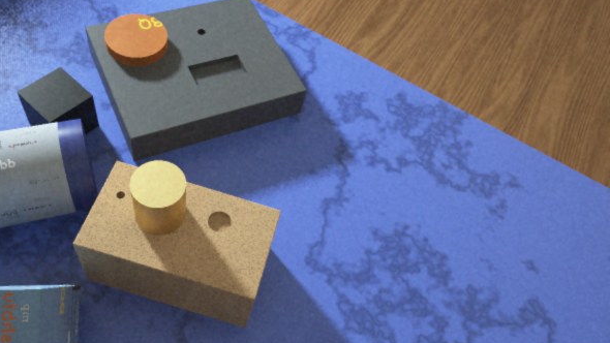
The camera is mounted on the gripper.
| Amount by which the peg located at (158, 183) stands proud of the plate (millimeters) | 35 |
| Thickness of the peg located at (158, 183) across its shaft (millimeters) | 31 |
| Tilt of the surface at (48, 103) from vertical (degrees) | 90 |
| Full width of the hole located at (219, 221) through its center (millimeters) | 15 |
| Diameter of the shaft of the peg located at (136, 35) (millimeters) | 49 |
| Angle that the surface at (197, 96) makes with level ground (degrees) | 0 |
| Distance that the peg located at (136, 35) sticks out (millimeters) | 10 |
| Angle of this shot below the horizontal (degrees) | 56 |
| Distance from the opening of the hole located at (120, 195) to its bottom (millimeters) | 7 |
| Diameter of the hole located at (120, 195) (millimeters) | 5 |
